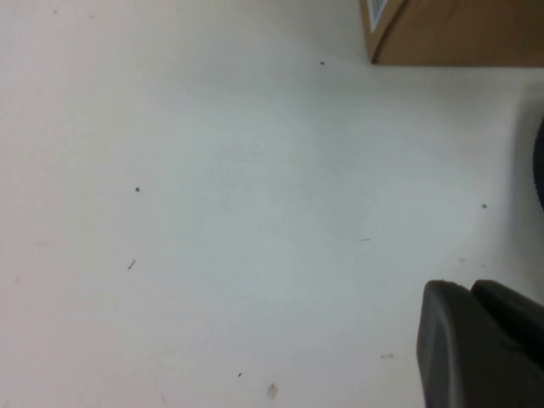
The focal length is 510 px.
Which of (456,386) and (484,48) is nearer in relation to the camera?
(456,386)

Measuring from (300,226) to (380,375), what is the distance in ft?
0.34

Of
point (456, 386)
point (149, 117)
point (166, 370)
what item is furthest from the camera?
point (149, 117)

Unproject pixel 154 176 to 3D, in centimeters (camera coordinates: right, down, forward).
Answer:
(-7.6, -2.6, 34.0)

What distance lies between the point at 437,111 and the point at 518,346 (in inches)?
12.76

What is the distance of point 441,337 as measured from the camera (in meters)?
0.10

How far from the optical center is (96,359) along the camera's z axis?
0.30 meters

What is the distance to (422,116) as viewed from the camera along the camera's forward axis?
38.0cm

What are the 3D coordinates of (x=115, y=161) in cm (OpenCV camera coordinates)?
(-10.1, -3.5, 34.1)

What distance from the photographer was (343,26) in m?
0.40

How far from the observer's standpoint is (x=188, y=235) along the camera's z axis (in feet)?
1.08

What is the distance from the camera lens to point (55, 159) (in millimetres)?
336

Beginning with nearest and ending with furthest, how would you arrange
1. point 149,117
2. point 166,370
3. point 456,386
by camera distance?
point 456,386
point 166,370
point 149,117

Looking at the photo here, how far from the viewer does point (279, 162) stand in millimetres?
354

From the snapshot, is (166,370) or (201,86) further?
(201,86)

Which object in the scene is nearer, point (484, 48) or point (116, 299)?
point (116, 299)

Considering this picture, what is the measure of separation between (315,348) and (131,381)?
4.31 inches

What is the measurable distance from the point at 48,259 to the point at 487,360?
288 millimetres

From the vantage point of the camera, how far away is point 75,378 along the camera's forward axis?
11.57 inches

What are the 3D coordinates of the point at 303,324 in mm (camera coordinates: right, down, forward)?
(22, 67, 319)

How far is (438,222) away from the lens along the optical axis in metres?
0.35

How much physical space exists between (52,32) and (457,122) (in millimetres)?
298

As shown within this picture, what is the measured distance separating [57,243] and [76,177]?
45 millimetres
